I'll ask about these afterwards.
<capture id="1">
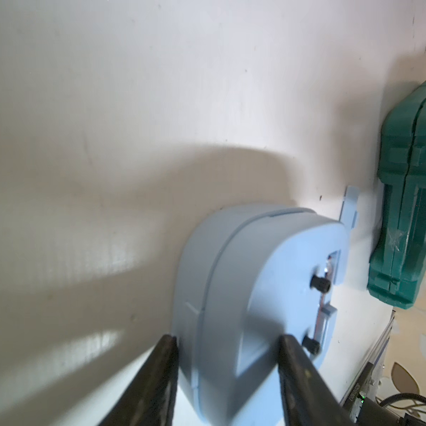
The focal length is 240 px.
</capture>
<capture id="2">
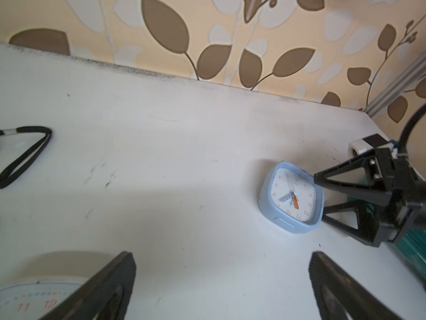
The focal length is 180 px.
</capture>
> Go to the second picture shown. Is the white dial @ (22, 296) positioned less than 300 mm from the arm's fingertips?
Yes
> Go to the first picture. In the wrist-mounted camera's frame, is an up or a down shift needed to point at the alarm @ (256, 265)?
Up
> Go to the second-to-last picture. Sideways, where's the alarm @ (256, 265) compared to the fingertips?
Right: 9 mm
